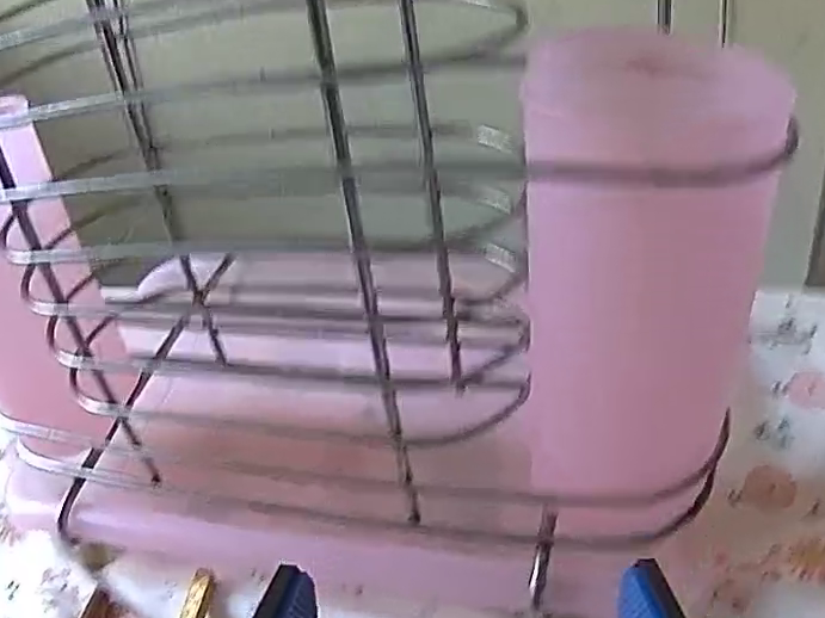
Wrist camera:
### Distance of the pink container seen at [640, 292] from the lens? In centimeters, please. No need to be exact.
15 cm.

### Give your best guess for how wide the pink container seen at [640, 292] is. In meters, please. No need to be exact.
0.05 m.

